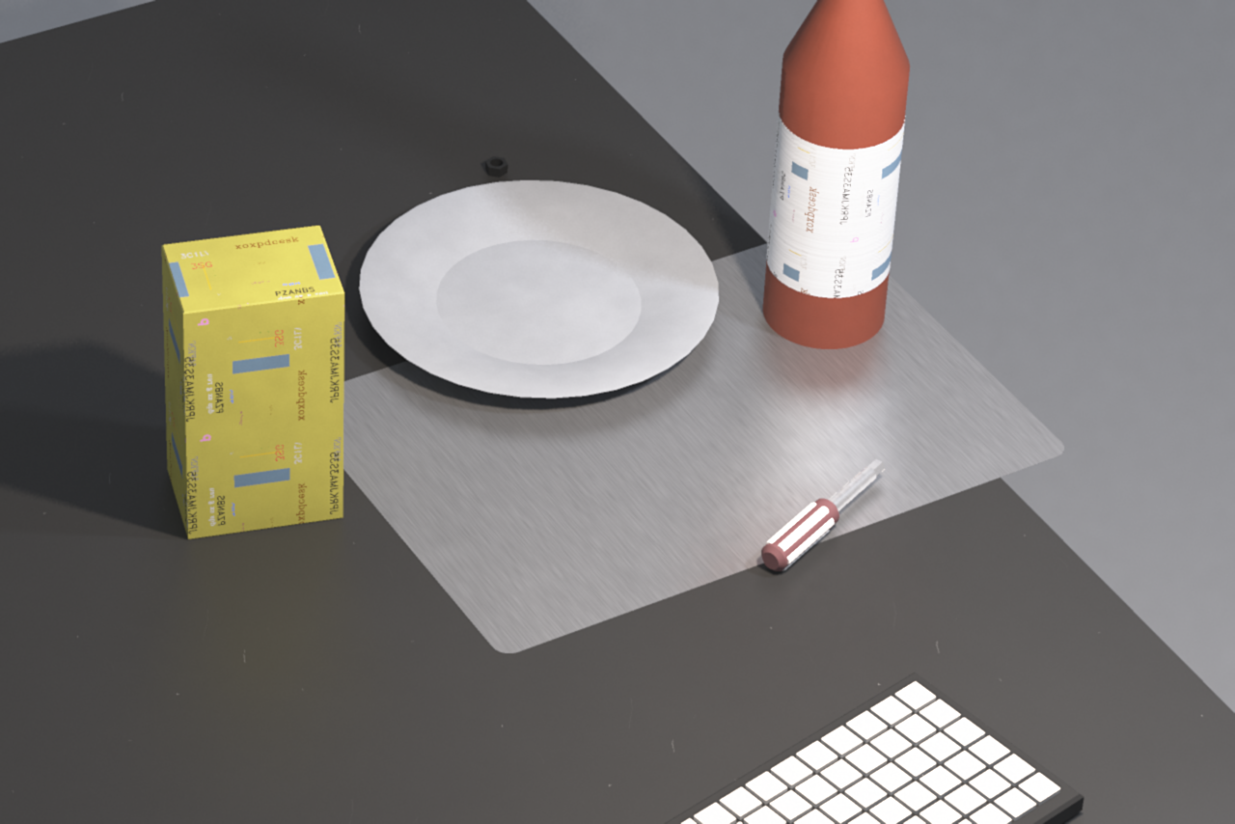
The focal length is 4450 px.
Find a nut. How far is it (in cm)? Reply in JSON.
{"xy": [496, 166], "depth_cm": 286.6}
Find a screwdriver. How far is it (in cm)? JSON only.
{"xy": [814, 522], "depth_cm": 257.6}
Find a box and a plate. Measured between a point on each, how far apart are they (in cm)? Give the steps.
Box: at (254, 380), depth ≈ 250.7 cm
Plate: at (538, 288), depth ≈ 276.1 cm
Difference across the image ≈ 16.6 cm
Depth difference = 276.1 − 250.7 = 25.4 cm
Total distance = √(difference across the image² + depth difference²) = √(16.6² + 25.4²) = 30.3 cm
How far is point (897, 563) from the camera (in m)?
2.578
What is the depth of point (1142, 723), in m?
2.480
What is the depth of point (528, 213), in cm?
281.1
